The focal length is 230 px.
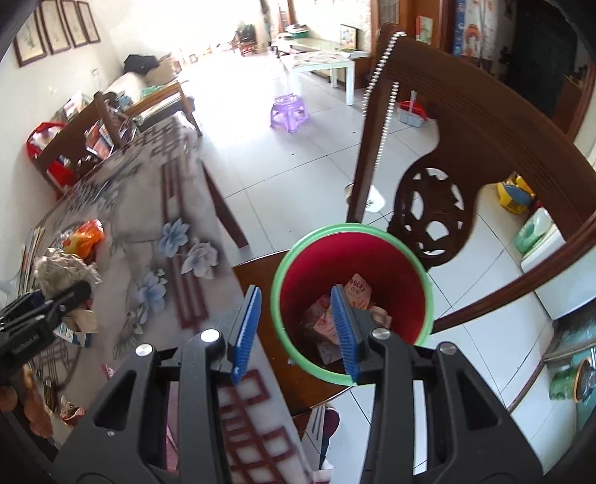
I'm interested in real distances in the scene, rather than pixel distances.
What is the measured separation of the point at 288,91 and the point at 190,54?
3.652 meters

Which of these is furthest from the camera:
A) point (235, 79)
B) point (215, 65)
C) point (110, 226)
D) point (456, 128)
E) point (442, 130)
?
point (215, 65)

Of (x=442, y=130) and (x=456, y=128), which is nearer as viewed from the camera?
(x=456, y=128)

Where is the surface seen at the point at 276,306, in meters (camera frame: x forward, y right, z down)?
(0.305, -0.027, 0.101)

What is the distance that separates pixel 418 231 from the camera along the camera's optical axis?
362mm

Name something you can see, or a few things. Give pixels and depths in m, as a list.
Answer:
- dark wooden chair [465,156]: 0.228 m
- purple stool [288,111]: 1.553 m
- strawberry carton [357,293]: 0.429 m
- patterned table [174,208]: 0.332 m
- white coffee table [324,61]: 1.477 m

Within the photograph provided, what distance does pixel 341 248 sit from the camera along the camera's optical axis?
39.3cm

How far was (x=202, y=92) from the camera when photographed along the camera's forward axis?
255.5 centimetres

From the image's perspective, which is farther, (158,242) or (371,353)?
(158,242)

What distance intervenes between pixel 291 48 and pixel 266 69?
0.505 m

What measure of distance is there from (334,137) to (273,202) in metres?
0.707

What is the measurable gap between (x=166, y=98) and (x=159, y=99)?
61mm

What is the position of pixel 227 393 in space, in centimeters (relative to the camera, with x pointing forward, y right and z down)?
(18.4, -7.0, 16.3)

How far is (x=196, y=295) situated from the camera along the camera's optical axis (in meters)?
0.249

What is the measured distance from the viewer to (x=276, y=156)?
1494 millimetres

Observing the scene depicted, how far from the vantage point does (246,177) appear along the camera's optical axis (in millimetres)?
1422

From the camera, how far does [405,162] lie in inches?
52.74

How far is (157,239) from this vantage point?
305mm
